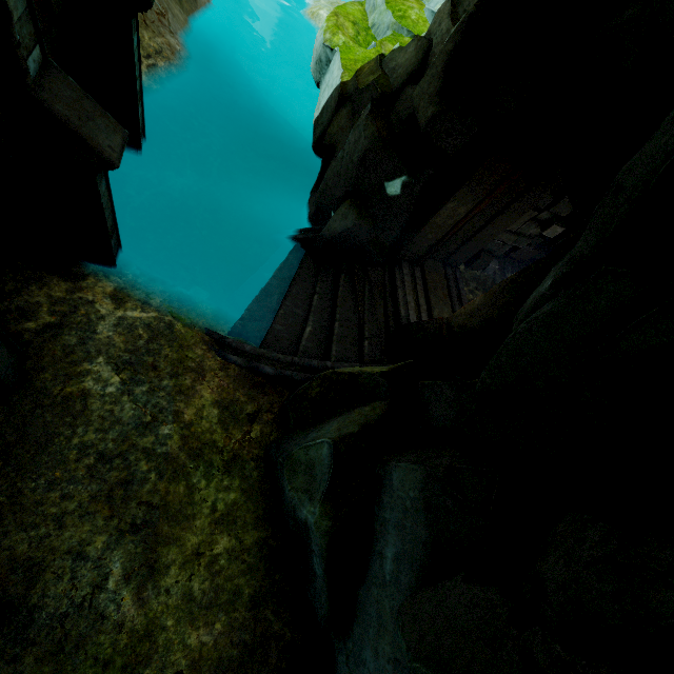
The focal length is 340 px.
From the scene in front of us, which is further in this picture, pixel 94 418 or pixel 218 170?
pixel 218 170

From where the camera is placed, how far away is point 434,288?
7762 mm

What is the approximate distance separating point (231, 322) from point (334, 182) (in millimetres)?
4071

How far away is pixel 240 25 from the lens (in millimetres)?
12656

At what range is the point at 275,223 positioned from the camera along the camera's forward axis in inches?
382

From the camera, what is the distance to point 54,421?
4887 mm

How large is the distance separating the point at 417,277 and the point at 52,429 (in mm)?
7104

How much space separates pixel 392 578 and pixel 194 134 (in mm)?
11215

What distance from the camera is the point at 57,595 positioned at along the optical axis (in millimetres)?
4191

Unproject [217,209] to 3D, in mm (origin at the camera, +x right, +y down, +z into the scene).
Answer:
(-3209, -3435, 9047)

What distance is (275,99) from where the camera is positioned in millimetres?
11898

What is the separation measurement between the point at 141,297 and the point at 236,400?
9.53ft

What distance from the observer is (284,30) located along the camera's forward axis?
548 inches

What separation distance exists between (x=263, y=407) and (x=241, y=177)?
7.13 meters

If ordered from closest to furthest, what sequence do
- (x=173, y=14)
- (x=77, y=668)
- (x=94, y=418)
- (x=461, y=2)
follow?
(x=77, y=668) → (x=94, y=418) → (x=461, y=2) → (x=173, y=14)

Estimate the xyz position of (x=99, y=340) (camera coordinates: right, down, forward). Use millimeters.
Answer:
(-4068, 63, 5773)

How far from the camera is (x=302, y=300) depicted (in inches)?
315

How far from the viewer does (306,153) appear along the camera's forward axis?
37.8ft

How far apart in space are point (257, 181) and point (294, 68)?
6656 millimetres

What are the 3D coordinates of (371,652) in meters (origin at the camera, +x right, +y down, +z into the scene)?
(0.32, 2.94, 3.14)

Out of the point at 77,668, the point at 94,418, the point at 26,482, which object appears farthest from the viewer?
the point at 94,418

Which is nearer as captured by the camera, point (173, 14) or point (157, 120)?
point (157, 120)

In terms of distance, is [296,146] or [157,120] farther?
[296,146]
